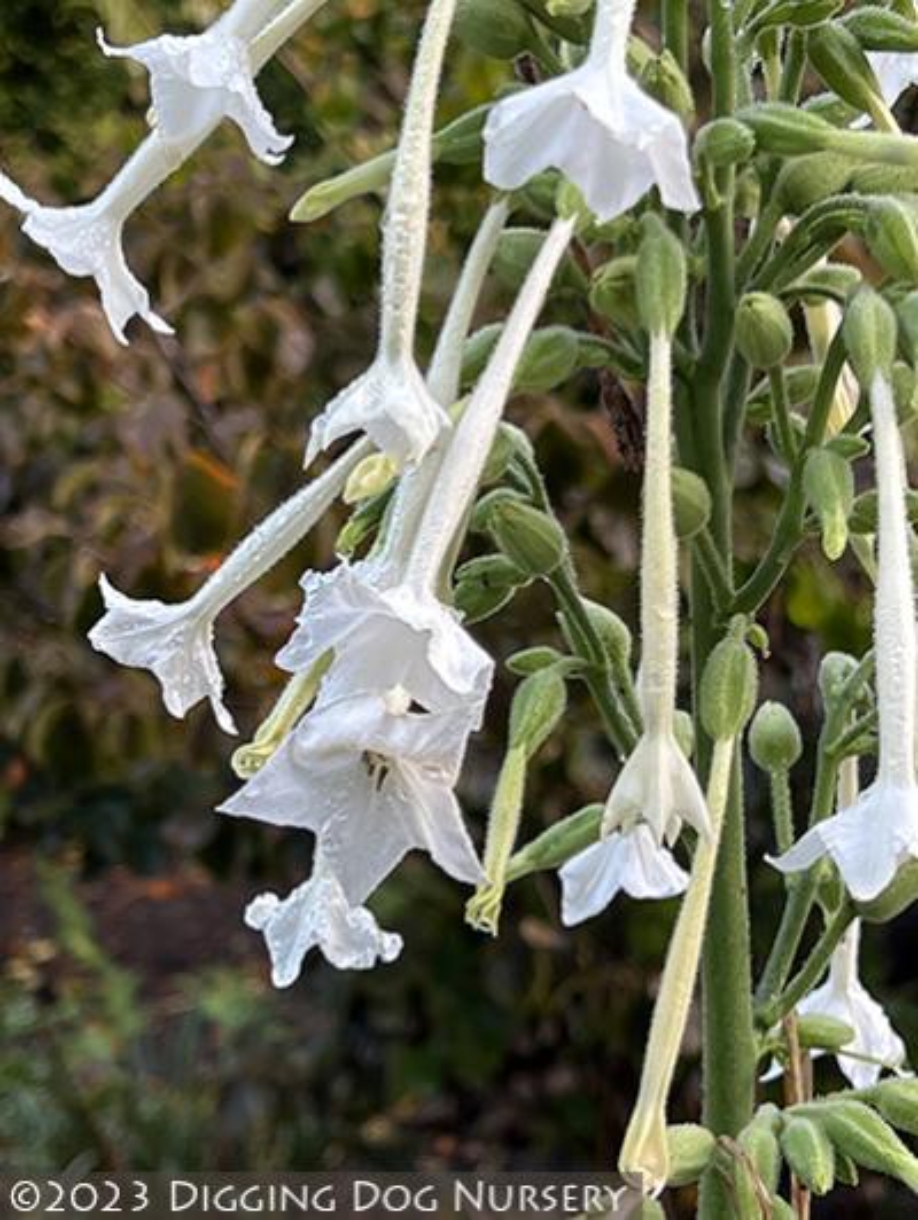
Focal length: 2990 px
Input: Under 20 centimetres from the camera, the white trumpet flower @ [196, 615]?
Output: No.
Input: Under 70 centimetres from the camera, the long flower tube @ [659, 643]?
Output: Yes.
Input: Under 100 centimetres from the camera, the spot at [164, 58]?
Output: Yes.
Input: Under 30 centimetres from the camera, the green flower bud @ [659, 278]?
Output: No.
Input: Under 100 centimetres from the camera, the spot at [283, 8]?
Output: Yes.
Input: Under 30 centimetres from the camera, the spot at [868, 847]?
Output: No.
